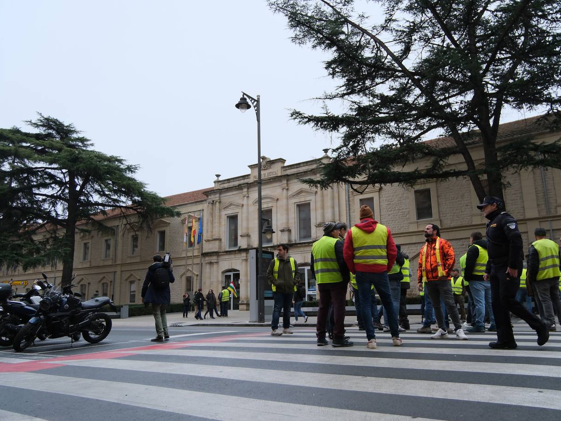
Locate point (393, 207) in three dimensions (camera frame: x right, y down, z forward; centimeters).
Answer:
(747, -16, 2893)

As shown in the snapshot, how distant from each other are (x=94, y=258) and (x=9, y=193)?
1542cm

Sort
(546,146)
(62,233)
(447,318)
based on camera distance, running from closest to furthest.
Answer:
(447,318) → (546,146) → (62,233)

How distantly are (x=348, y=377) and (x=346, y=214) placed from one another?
26954 millimetres

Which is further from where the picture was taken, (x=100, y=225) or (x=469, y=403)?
(x=100, y=225)

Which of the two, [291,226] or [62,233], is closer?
[291,226]

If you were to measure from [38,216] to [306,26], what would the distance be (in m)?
28.6

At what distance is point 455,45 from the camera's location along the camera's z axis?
19.4 meters

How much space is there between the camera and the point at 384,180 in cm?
2116

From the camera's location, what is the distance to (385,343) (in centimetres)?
662

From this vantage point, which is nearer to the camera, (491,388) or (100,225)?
(491,388)

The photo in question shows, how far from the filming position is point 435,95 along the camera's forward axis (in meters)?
19.5

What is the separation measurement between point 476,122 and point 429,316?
13836 mm

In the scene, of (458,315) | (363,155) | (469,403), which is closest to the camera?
(469,403)

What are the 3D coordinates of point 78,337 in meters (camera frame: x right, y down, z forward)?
(-4.21, 2.66, 9.22)

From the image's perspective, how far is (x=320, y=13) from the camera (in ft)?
61.2

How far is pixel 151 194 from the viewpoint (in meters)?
36.8

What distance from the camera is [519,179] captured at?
24563mm

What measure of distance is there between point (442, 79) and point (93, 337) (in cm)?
1583

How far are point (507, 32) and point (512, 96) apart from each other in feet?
8.29

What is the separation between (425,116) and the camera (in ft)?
64.1

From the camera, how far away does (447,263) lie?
7.27 m

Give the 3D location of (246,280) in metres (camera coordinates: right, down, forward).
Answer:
(-2.64, 5.41, 34.20)
